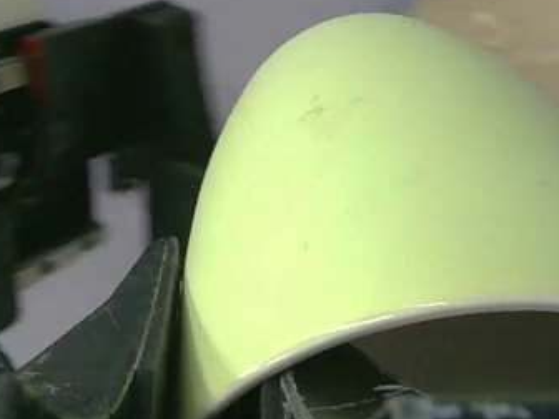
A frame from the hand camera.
Camera-to-spot at (80, 157) range? Answer in millimetres.
About 242 mm

Camera-to-spot at (484, 203) range? Answer in millimetres.
About 97 mm

Camera-to-spot at (9, 260) range? Answer in millimetres.
About 236 mm

Camera-to-spot at (168, 97) range? Answer in millimetres.
About 242 mm

Camera-to-spot at (433, 280) range? Answer in millimetres.
About 89 mm

